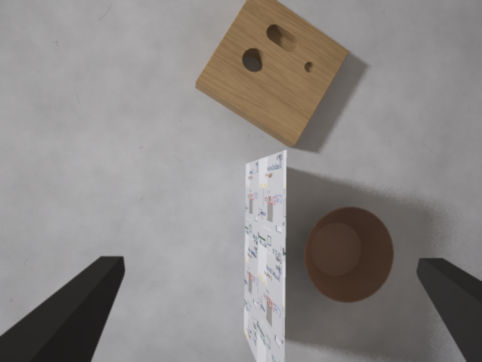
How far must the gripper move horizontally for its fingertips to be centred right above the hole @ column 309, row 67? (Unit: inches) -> around 6.0 inches
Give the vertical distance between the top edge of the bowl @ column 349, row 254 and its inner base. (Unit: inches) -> around 1.0 inches
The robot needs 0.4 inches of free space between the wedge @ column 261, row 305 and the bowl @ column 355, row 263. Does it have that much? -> yes
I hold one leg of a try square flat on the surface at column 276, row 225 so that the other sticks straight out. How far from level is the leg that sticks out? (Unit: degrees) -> around 0 degrees
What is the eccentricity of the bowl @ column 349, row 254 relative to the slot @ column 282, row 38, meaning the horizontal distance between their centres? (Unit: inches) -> around 7.7 inches
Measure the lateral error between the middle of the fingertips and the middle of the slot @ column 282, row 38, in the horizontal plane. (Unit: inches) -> around 6.4 inches
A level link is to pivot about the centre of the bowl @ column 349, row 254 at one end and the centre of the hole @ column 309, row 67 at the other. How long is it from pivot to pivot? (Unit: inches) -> around 6.5 inches
